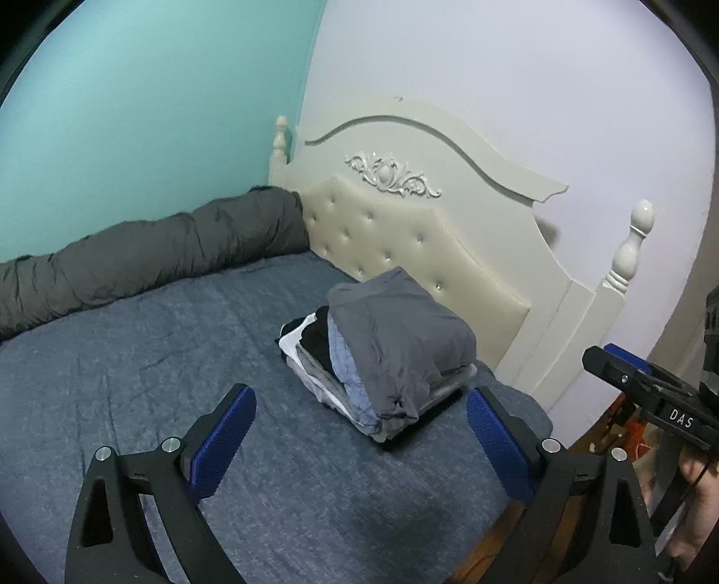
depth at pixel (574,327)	0.505 meters
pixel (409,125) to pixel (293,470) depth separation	0.211 meters
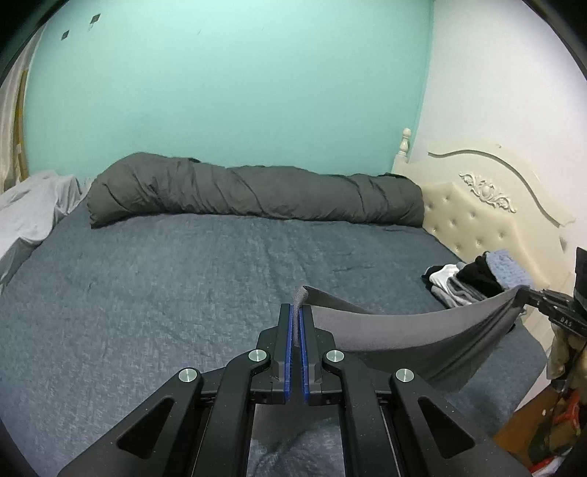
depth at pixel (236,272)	0.655 meters
